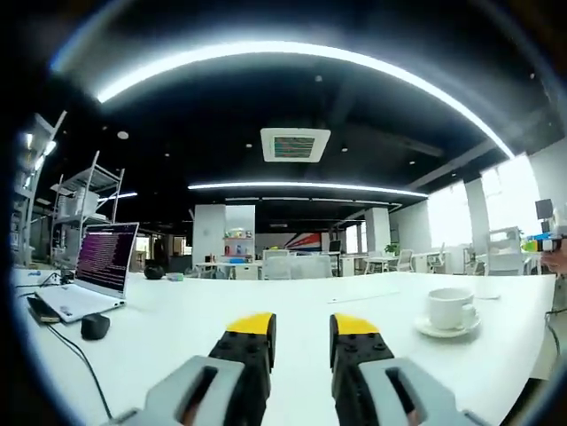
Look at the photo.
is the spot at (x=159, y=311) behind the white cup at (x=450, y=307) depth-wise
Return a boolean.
True
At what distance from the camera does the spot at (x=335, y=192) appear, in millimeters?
The depth is 5015 mm.
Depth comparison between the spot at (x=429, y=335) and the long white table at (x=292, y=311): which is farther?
Looks like the long white table at (x=292, y=311).
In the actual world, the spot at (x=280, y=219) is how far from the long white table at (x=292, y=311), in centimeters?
Roughly 507.3 cm.
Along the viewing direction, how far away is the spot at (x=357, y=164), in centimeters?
Approximately 351.9 cm.
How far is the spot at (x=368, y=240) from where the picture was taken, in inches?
Estimated at 229.7 in.
